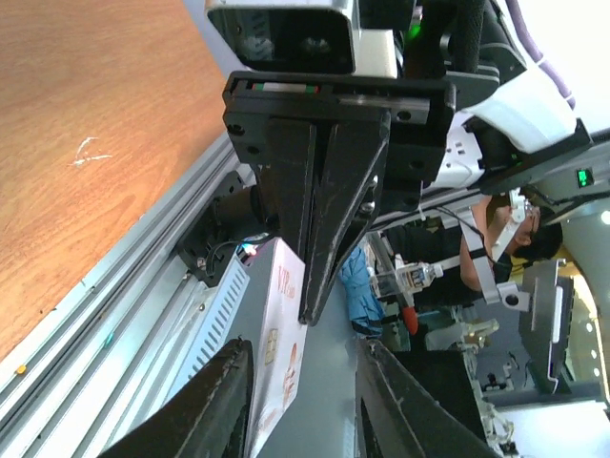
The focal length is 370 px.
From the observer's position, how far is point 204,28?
2.081 ft

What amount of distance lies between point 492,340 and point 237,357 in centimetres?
380.6

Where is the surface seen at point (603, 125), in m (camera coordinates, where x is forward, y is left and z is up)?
(0.636, -0.519, 0.173)

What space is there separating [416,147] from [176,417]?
14.3 centimetres

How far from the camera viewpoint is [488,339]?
3.253 meters

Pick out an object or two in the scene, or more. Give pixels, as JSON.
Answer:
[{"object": "card", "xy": [278, 358]}]

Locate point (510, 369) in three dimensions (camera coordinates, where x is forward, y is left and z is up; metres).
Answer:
(3.244, -1.829, -1.258)

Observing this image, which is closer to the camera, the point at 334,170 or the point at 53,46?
the point at 334,170

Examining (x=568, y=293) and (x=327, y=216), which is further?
(x=568, y=293)

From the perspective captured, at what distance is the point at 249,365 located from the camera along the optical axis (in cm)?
8.9

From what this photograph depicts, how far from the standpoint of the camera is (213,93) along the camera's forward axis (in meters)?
0.599

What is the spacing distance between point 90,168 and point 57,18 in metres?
0.152

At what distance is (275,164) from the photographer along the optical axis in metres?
0.148

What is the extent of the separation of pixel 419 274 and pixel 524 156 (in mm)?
614

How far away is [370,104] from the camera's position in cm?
15.4

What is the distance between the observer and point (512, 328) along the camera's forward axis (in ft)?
10.531

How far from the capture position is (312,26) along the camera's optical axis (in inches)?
4.06

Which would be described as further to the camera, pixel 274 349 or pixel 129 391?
pixel 129 391
